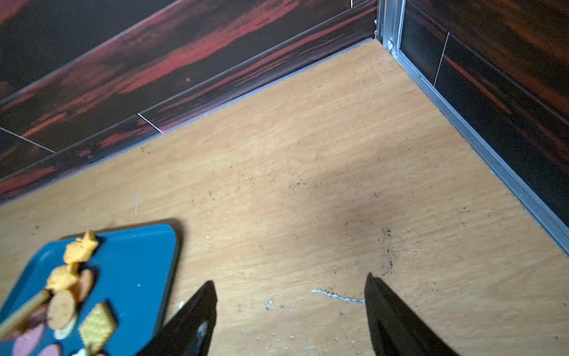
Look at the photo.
right of the claw: the blue tray located at (133,261)?

no

right of the claw: the yellow cookie located at (80,249)?

no

right of the claw: the orange cookie located at (81,288)?

no

